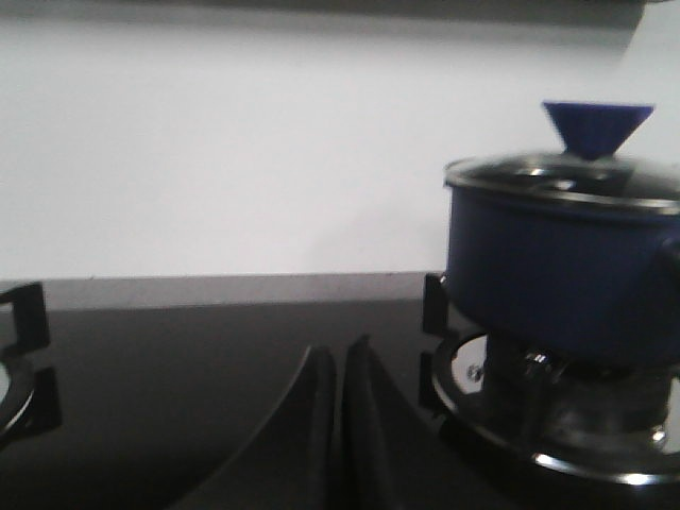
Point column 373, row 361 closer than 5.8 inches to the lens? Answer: yes
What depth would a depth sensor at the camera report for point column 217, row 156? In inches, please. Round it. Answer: 21
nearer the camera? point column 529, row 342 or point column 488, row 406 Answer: point column 529, row 342
